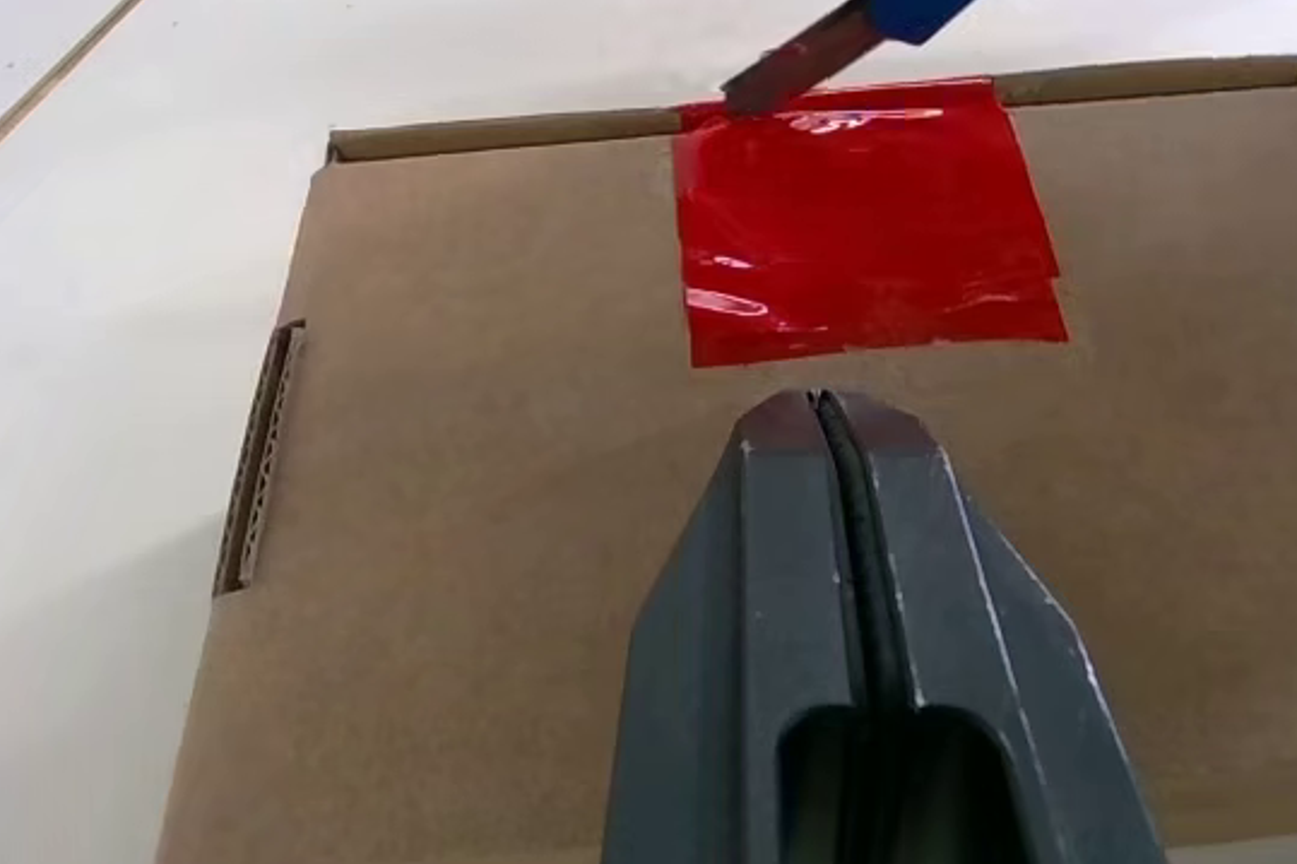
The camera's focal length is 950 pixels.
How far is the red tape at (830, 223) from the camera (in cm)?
12.9
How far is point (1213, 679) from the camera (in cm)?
9.3
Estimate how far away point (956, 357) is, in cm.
11.7
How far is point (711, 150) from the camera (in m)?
0.135
